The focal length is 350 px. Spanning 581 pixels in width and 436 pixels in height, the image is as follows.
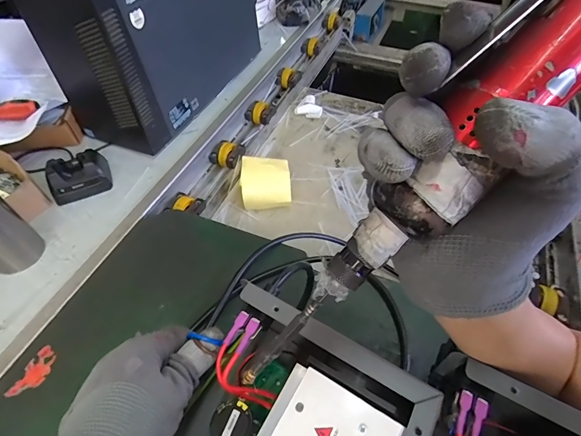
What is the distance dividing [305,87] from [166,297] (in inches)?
25.43

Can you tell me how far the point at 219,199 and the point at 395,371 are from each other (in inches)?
18.80

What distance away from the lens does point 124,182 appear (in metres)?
0.594

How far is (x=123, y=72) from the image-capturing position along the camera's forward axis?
511 millimetres

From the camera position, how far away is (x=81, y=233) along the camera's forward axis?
0.536 m

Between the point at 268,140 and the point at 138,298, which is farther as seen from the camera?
the point at 268,140

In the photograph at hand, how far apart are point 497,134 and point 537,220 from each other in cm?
4.2

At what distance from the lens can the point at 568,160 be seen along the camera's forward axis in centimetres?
11.6

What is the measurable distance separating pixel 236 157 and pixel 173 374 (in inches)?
18.90

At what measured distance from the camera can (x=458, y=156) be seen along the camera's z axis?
133mm

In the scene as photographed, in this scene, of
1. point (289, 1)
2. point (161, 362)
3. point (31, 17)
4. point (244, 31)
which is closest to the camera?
point (161, 362)

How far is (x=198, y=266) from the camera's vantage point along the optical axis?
0.483 metres

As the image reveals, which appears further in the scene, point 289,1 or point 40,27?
point 289,1

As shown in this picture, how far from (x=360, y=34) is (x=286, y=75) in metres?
0.467

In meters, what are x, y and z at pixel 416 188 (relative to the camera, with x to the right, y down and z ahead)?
(0.051, -0.012, 0.140)

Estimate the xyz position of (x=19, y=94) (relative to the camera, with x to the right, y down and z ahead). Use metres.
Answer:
(-0.504, -0.232, 0.662)

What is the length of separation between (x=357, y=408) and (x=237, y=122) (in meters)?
0.623

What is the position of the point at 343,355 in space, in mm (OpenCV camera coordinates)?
(36, 94, 243)

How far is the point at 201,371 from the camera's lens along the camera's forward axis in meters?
0.256

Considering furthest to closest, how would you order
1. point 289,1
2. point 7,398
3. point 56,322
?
point 289,1, point 56,322, point 7,398

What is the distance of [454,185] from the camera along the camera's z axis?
0.136m

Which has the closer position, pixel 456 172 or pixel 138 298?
pixel 456 172

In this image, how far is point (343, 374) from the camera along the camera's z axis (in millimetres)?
245
